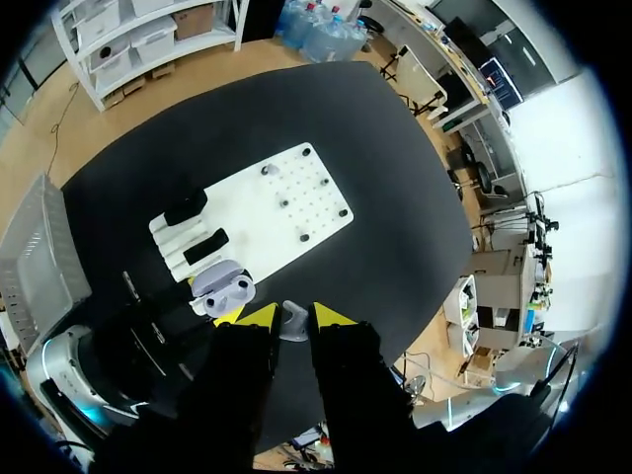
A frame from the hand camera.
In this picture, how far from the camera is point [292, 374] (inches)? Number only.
11.5
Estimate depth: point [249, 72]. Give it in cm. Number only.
115.1
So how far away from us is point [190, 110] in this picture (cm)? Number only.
28.8
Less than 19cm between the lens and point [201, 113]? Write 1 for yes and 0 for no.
0
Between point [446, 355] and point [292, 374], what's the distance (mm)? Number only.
2012
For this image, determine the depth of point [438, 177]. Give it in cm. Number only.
46.6
